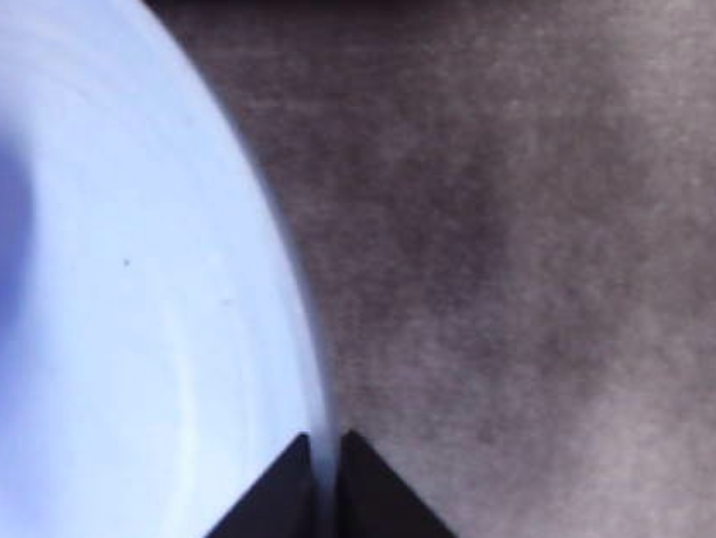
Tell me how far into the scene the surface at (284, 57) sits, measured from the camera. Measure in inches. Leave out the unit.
8.2
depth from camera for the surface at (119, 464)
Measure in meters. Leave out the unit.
0.153
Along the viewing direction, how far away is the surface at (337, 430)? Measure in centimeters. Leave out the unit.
11.1
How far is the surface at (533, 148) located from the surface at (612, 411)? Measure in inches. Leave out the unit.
2.3
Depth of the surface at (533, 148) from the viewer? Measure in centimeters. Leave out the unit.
17.4
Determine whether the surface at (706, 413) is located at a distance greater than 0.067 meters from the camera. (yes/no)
yes
